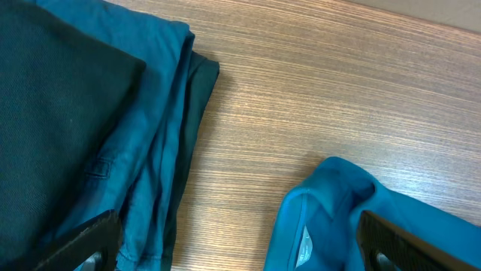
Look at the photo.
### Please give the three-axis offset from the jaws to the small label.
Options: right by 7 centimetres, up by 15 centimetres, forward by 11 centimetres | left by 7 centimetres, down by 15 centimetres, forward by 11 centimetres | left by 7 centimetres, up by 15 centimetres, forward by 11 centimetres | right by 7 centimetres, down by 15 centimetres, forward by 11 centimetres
right by 7 centimetres, down by 15 centimetres, forward by 11 centimetres

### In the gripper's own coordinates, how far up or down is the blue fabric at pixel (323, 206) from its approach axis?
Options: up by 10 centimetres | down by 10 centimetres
down by 10 centimetres

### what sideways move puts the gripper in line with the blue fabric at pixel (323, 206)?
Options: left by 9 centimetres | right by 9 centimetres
right by 9 centimetres

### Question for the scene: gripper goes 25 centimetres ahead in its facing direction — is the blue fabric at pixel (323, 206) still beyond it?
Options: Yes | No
No

